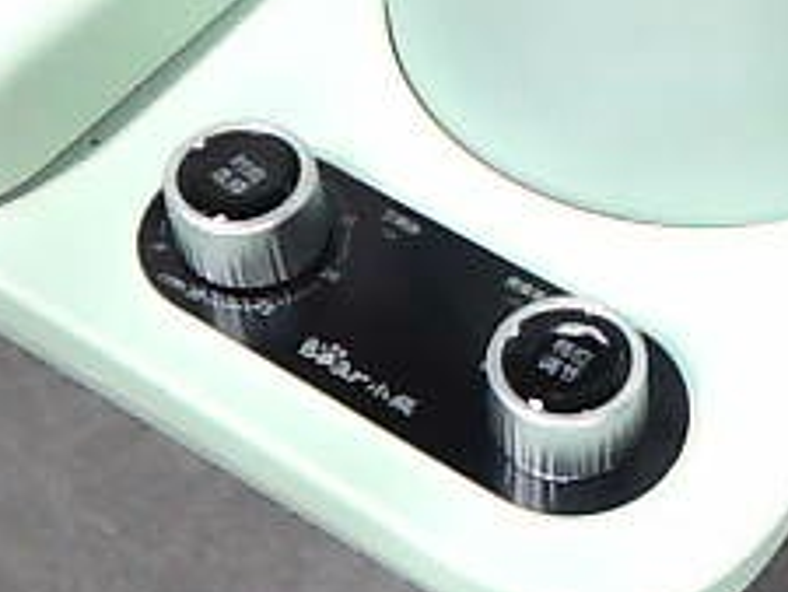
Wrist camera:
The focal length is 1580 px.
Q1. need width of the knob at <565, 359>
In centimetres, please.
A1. approx. 3.1 cm

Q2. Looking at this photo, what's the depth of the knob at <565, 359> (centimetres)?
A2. approx. 31.9 cm

